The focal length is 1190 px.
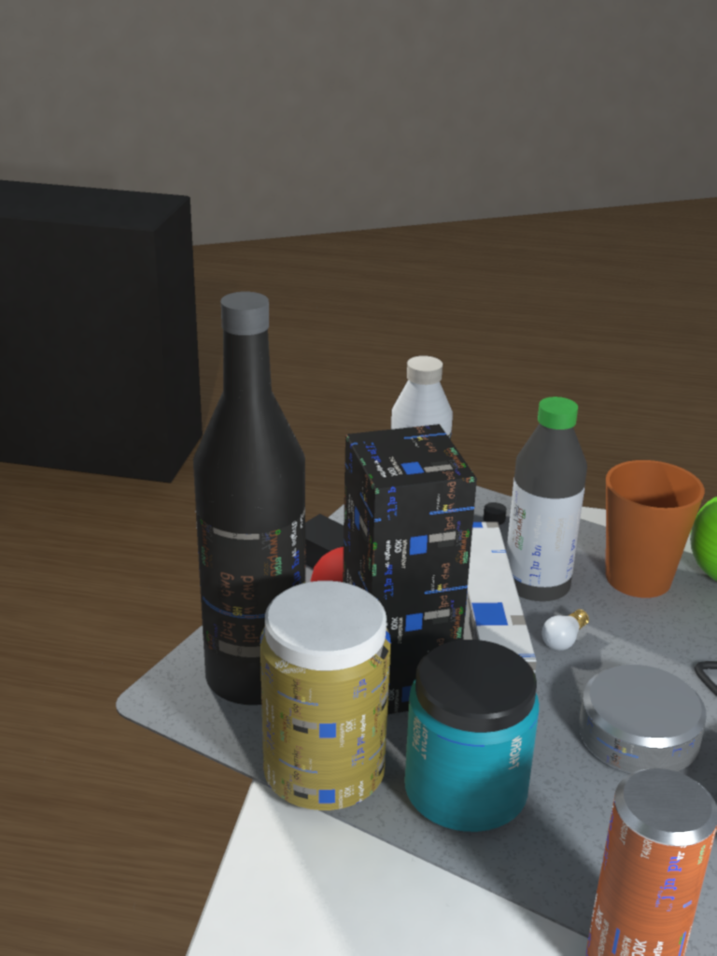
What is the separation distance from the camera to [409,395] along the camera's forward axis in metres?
1.019

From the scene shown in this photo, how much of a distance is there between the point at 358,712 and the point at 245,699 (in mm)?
152

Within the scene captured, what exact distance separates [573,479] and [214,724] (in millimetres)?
333

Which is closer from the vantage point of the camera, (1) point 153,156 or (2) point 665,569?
(2) point 665,569

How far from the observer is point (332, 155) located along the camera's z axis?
3.526 metres

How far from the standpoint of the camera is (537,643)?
937mm

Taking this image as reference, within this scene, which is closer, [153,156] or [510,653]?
[510,653]

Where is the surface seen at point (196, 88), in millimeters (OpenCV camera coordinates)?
(-451, -1085, 3300)

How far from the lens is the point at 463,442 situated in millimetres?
2517

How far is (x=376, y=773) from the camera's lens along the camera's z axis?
0.783 m

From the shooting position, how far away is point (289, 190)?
353.7cm

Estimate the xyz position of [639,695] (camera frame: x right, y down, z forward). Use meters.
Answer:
(0.197, 0.153, 0.833)

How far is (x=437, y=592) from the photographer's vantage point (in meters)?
0.815

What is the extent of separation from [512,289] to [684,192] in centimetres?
108.3

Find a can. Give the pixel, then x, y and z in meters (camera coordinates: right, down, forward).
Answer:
(641, 719), at (0.194, 0.165, 0.813)

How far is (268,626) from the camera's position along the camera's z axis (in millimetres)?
733

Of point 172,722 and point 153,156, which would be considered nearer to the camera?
point 172,722

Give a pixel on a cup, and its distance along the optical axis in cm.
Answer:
(647, 530), 94.9 cm

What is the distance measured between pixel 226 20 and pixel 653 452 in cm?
171.4
